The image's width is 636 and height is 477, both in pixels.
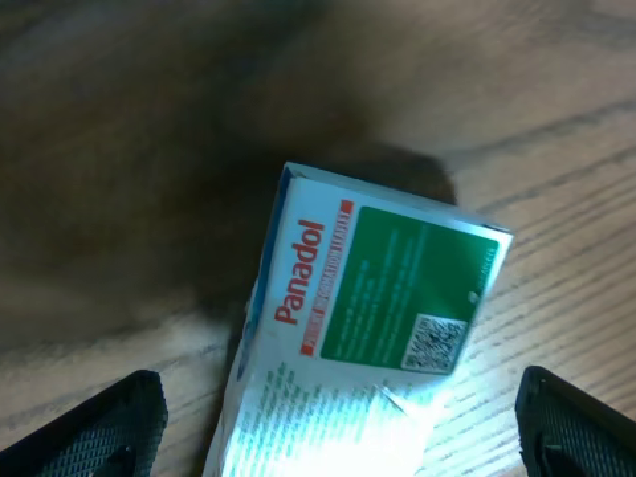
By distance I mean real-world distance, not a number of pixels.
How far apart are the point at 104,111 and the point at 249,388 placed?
70 mm

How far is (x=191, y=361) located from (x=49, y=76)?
7.7 centimetres

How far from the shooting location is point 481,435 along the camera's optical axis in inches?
5.61

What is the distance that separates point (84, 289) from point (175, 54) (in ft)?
0.201

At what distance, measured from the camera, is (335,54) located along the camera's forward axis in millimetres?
102

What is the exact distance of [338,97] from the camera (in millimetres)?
105

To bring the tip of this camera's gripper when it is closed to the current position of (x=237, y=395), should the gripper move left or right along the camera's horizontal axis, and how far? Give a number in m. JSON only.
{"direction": "left", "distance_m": 0.020}

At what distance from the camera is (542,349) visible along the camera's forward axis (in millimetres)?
136

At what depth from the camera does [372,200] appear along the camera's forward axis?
86 millimetres

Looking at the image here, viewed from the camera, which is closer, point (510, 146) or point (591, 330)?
point (510, 146)

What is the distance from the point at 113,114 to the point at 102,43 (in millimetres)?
15

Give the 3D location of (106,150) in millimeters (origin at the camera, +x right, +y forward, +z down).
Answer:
(-49, 101, -20)

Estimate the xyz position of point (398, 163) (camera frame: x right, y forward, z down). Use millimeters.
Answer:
(21, 112, -20)

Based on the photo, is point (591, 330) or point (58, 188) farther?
point (591, 330)

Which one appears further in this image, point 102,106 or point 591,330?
point 591,330

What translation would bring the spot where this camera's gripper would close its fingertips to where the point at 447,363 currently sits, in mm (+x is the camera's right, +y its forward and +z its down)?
(28, 3, -5)

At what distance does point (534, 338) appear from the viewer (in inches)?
5.30

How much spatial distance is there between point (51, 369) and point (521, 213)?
134mm

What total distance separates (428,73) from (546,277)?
71mm

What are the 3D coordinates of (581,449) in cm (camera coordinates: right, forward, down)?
(4.4, 7.0, 3.6)

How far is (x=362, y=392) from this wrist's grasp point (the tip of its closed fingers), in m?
0.008

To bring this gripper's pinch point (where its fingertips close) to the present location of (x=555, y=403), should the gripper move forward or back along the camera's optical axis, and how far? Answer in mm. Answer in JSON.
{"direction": "back", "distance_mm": 18}

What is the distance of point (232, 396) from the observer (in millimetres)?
103

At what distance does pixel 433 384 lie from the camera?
0.099 meters

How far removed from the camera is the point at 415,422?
0.101m
